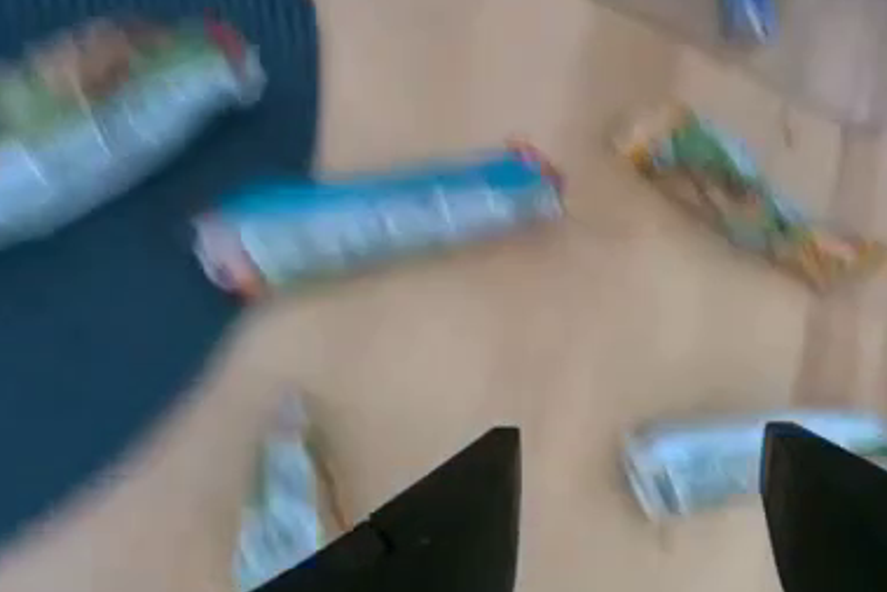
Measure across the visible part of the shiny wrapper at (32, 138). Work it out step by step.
Physical size ≈ 4.9 cm
Opposite edges: (6, 65), (62, 224)
Size in pixels = √((62 - 6)² + (224 - 65)²) = 169 px
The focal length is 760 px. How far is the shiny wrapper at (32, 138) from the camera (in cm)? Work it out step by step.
Distance = focal length · physical size / size in pixels = 760 · 4.9 / 169 = 22.0 cm
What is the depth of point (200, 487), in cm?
25.0
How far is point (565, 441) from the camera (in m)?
0.303
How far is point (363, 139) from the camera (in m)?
0.289
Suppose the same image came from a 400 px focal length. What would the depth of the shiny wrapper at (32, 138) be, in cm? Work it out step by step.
Distance = focal length · physical size / size in pixels = 400 · 4.9 / 169 = 11.6 cm
